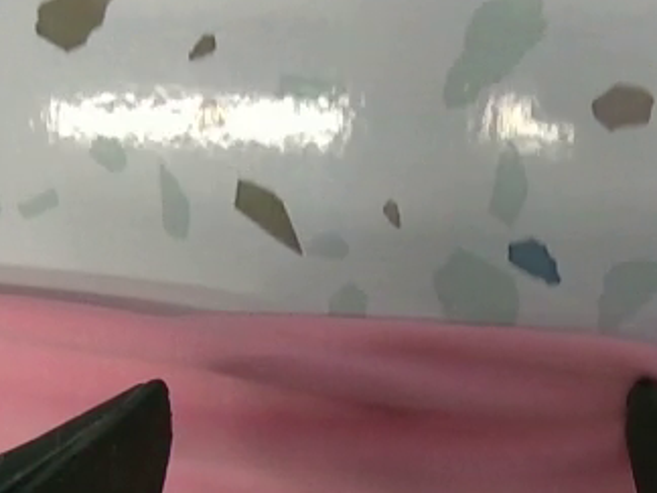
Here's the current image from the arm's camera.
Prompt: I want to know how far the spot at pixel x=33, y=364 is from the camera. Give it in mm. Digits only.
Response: 184

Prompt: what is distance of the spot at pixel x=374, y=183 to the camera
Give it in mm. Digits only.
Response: 156

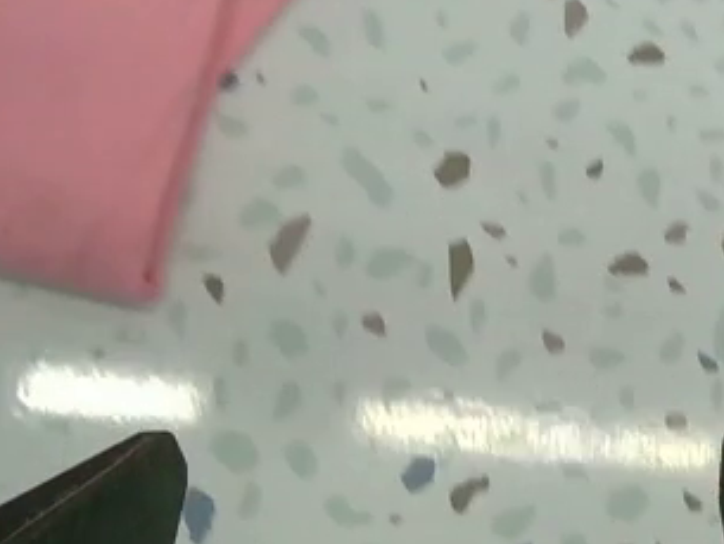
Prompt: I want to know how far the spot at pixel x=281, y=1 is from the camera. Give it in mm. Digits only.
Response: 427

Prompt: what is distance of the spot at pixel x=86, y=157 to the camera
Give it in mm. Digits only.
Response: 377

